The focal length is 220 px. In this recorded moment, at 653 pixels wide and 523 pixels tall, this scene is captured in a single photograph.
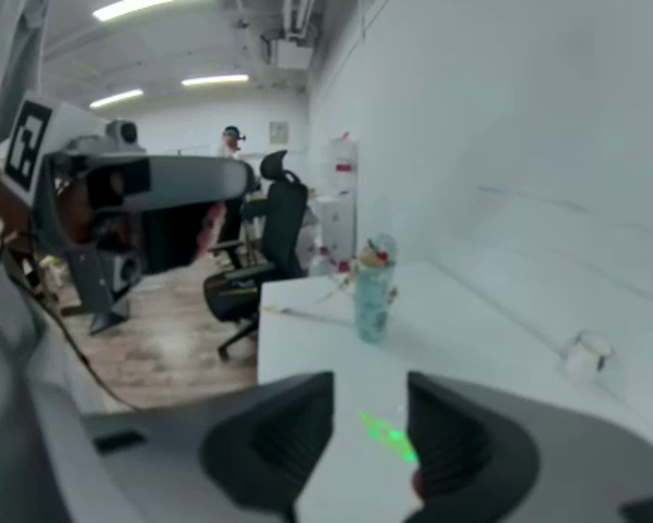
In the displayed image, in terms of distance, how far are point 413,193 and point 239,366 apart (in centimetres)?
143.1

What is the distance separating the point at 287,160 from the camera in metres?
5.739

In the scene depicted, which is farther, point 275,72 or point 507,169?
point 275,72

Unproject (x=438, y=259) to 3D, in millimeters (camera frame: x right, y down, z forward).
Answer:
(425, -9, 788)

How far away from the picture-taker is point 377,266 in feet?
1.266

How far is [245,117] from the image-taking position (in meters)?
5.109

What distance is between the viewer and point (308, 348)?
449 mm

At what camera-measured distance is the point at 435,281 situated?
2.209 ft

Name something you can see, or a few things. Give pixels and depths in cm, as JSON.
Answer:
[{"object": "green stick", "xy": [390, 438], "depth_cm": 26.2}]

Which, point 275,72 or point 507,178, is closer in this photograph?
point 507,178

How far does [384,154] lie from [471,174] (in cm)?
70.8

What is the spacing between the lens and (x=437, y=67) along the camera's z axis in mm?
626

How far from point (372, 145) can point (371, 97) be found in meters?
0.347

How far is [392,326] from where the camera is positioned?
1.617 feet

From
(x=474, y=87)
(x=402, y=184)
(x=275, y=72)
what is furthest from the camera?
(x=275, y=72)

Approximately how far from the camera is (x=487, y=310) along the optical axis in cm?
50.7

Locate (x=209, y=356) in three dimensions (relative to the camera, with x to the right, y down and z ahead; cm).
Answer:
(-82.1, 64.4, 144.8)

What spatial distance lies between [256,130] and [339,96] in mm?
4074
